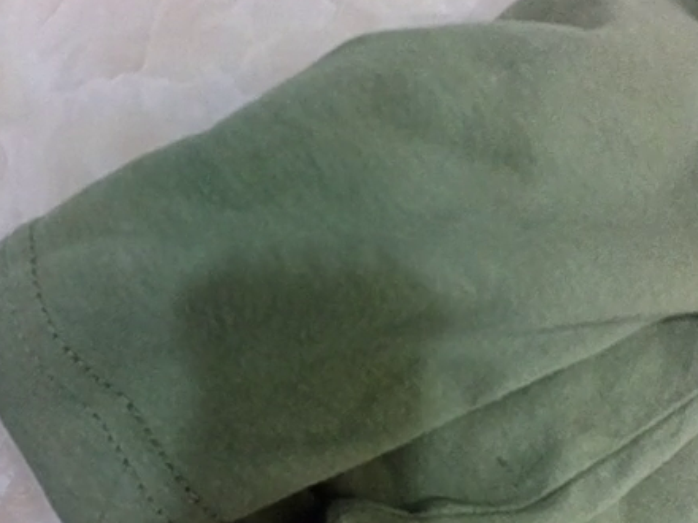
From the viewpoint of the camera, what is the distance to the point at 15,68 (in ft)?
0.352

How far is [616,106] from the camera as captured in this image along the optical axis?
0.088 meters

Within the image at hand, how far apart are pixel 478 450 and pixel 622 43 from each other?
82 mm

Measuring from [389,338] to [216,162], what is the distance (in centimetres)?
3.8

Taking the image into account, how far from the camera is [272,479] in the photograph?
0.269ft

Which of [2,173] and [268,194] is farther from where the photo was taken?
[2,173]

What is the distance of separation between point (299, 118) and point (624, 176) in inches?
2.31

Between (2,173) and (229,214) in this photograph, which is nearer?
(229,214)

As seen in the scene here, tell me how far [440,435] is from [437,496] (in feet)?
0.041

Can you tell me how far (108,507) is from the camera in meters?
0.075

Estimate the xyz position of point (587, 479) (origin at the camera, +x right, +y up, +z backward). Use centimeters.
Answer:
(4.7, -4.2, -9.3)

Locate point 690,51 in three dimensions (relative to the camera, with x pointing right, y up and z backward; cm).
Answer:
(7.5, 4.7, -9.7)

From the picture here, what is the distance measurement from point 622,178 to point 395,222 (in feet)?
0.145

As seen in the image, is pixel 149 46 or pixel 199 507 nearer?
pixel 199 507

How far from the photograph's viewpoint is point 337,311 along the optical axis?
82 millimetres

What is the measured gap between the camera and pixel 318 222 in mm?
81

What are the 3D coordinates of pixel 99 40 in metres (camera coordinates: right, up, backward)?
(-0.057, 0.052, -0.109)

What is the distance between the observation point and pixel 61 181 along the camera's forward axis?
106 millimetres

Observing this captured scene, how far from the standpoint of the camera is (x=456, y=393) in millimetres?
89

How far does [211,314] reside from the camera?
0.079 m

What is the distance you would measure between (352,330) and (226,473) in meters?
0.031
